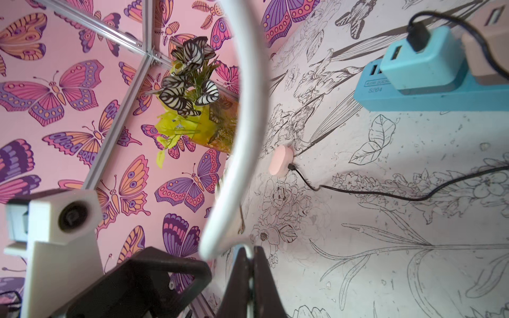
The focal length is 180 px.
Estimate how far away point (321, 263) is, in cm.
23.1
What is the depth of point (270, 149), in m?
0.427
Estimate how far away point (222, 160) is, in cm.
79.2
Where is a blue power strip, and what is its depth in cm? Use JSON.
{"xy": [372, 92], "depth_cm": 20.8}
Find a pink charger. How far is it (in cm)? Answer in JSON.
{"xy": [283, 154], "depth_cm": 33.3}
